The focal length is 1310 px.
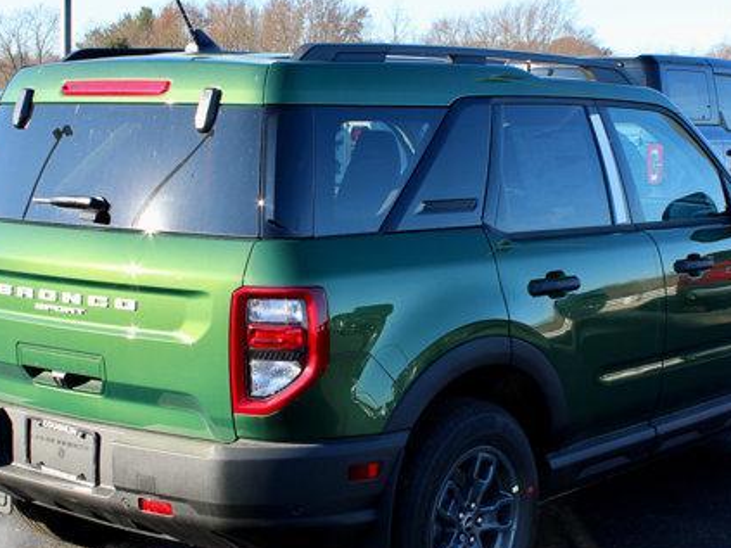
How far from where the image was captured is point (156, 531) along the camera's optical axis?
4.07m

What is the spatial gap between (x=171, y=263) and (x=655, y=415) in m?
2.32

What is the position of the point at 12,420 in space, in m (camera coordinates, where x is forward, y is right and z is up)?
(4.30, -1.15, -0.48)

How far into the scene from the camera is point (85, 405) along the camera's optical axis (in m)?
4.10

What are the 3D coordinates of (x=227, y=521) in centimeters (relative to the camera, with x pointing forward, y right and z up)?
(380, -40, -72)

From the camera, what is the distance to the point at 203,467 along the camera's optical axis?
3767 mm

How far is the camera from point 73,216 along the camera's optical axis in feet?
13.9

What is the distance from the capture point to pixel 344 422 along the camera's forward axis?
12.6ft

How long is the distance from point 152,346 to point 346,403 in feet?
1.98

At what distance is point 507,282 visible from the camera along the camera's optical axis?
173 inches

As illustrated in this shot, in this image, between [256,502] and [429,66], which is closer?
[256,502]

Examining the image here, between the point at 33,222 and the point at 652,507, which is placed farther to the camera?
the point at 652,507

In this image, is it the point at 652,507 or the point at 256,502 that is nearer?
the point at 256,502

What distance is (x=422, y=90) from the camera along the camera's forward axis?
435 cm

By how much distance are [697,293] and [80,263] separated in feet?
8.58

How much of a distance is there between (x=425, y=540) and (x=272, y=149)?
4.34ft

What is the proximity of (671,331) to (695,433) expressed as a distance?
53 centimetres

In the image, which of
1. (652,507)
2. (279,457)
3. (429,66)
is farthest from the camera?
(652,507)

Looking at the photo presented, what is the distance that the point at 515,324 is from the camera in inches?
173

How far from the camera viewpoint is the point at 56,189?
4351 mm

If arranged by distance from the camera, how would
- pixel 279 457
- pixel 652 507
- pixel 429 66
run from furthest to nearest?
pixel 652 507 → pixel 429 66 → pixel 279 457

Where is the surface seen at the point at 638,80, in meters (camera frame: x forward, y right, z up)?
(11.16, 2.33, 1.65)

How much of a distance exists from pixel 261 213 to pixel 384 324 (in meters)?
0.49
